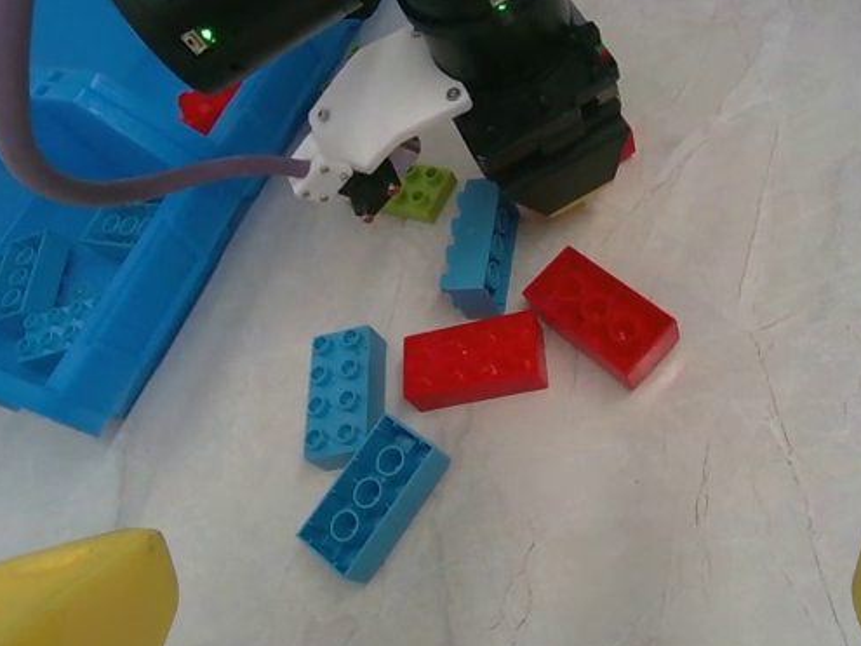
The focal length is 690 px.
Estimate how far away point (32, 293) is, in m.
0.42
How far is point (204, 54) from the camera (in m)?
0.20
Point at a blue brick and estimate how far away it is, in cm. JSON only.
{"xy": [385, 486], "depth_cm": 29.1}
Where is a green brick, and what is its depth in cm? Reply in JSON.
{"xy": [427, 183], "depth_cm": 37.9}
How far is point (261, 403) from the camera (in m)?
0.35
